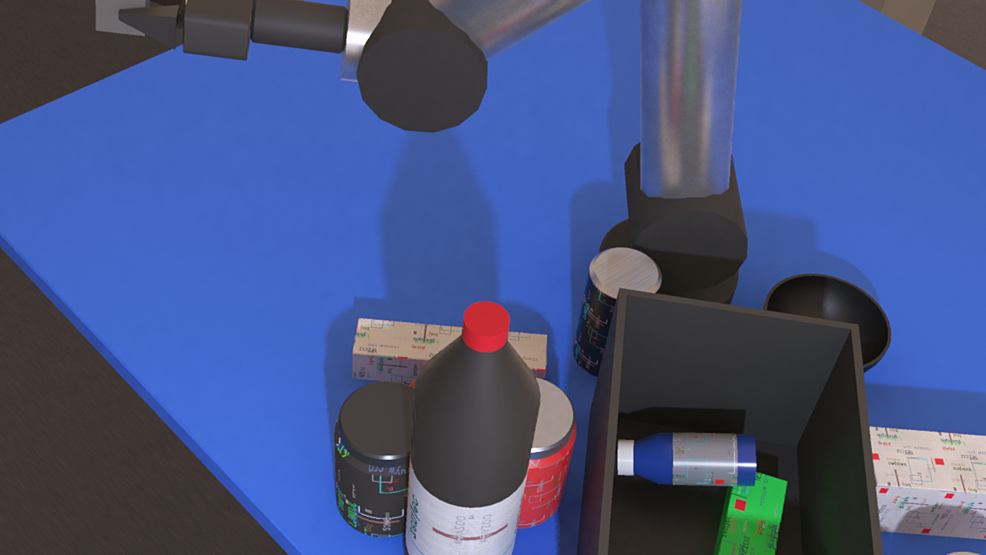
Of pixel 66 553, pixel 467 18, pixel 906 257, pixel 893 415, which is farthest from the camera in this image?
pixel 66 553

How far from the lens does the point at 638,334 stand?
1.02m

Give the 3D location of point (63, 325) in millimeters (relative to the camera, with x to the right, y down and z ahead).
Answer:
(-814, 91, 2253)

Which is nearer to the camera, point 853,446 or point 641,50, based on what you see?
point 853,446

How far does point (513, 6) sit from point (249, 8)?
0.721 ft

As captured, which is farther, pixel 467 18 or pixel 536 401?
pixel 467 18

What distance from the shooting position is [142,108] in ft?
4.44

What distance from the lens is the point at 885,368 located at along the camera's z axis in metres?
1.18

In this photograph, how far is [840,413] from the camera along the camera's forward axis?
973 millimetres

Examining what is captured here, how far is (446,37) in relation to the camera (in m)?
0.97

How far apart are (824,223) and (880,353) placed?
0.22 m

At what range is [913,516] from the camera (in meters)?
1.03

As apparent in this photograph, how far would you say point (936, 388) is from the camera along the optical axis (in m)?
1.17

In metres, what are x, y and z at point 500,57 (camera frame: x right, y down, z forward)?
(0.009, -0.273, 1.477)

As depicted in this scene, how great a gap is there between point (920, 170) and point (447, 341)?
2.109 feet

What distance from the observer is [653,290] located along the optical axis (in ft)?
3.48

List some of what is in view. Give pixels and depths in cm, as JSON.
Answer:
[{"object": "bottle", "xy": [691, 459], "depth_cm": 99.8}]

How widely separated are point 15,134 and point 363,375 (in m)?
0.51
